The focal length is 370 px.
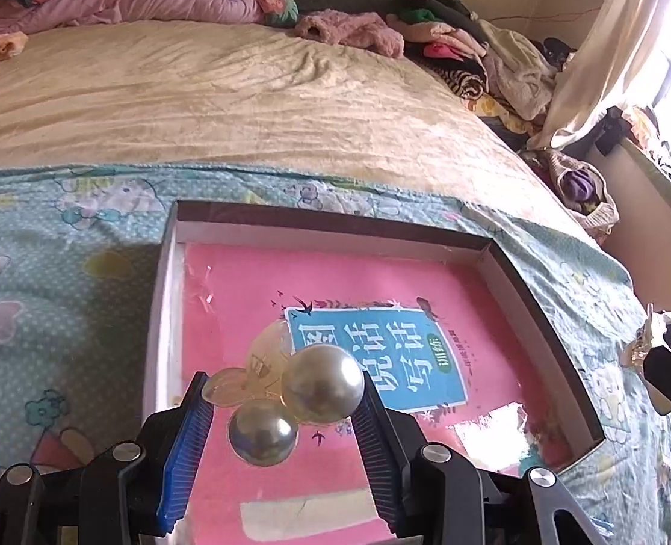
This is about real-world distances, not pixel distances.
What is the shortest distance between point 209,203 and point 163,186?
0.289 ft

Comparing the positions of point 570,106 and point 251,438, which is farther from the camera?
point 570,106

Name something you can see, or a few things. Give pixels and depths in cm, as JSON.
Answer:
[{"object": "pearl hair clip", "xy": [321, 387], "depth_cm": 9.4}, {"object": "shallow grey box", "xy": [519, 315], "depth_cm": 31.5}]

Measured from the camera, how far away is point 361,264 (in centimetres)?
30.8

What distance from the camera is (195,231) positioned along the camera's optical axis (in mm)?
257

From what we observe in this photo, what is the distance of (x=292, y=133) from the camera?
468 mm

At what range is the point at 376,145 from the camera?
532 mm

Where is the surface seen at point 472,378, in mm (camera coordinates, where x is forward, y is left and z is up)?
(257, -105, -77)

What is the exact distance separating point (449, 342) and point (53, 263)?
0.298 meters

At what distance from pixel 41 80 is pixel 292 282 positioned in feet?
2.005

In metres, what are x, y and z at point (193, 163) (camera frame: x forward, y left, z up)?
(0.341, 0.139, 0.112)

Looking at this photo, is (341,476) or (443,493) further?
(341,476)

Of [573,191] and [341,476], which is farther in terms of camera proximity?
[573,191]

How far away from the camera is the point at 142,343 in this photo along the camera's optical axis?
0.630ft

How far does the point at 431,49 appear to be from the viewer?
4.508 feet

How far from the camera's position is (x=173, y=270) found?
237 mm

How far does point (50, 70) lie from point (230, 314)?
0.683 metres

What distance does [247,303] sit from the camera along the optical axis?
0.241 m
